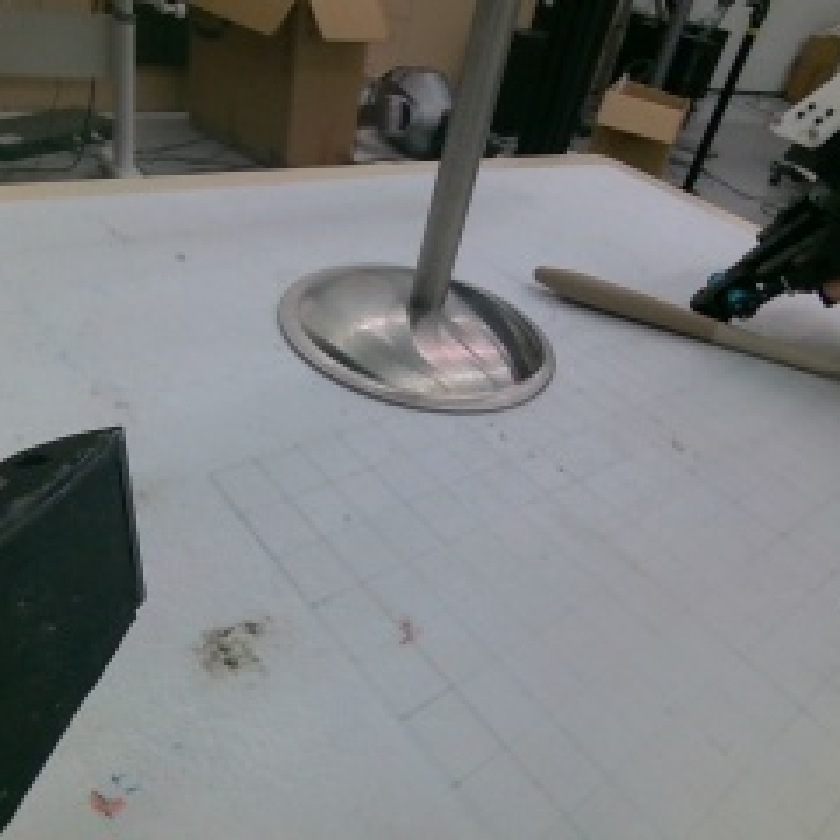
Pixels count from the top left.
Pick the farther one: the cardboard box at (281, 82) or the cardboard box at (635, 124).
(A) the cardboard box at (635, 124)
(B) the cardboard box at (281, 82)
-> (A) the cardboard box at (635, 124)
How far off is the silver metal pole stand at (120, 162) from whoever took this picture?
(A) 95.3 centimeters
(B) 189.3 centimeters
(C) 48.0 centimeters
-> (B) 189.3 centimeters
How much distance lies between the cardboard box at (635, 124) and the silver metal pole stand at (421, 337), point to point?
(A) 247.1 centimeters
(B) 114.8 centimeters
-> (A) 247.1 centimeters
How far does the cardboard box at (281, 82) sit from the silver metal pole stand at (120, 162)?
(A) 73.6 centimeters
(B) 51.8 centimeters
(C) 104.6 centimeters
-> (B) 51.8 centimeters
